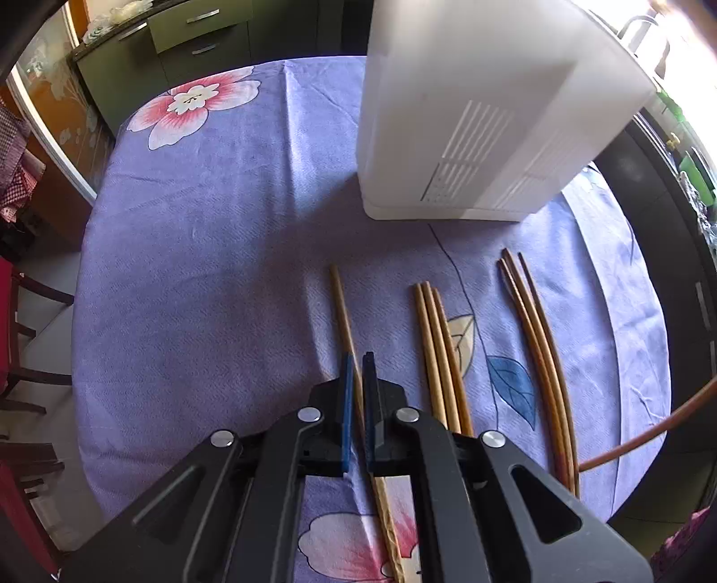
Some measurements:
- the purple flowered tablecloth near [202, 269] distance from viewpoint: 0.147 m
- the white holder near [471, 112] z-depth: 0.086 m
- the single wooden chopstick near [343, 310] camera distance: 0.147 m
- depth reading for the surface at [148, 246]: 0.148 m
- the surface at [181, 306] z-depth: 0.138 m
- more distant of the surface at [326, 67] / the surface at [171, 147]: the surface at [326, 67]
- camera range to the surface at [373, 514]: 0.112 m
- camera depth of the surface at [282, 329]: 0.141 m
